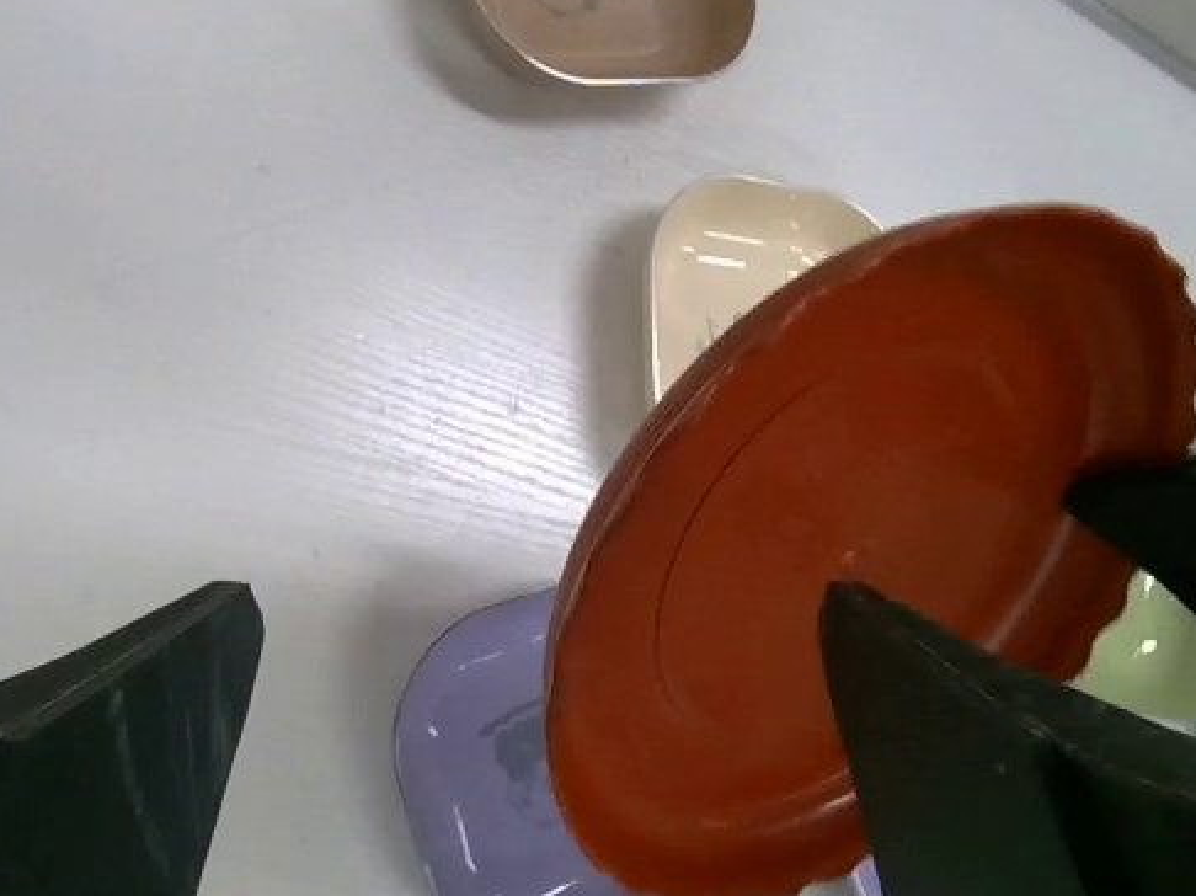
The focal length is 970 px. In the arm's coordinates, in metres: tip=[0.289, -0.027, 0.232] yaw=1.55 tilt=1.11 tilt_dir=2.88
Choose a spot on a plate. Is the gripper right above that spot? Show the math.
Plate: at (862, 532)
Where the gripper would land: (296, 633)
Error right in the image ≈ 0.092 m
Error up in the image ≈ 0.018 m
Image right, in the arm's axes = (cos(yaw), sin(yaw)) = (cos(1.55), sin(1.55)) = (0.021, 1.000)
Image up, in the arm's axes = (-sin(yaw), cos(yaw)) = (-1.000, 0.021)
Move = error right × image right + error up × image up = 0.092 × (0.021, 1.000) + 0.018 × (-1.000, 0.021) = (-0.016, 0.092) m
Goal = tip + move = (0.289, -0.027) + (-0.016, 0.092) = (0.273, 0.065) m
Length of the move = √((-0.016)² + 0.092²) = 0.093 m
Lined up (within 0.02 m)? 0.093 ≥ 0.02, so no
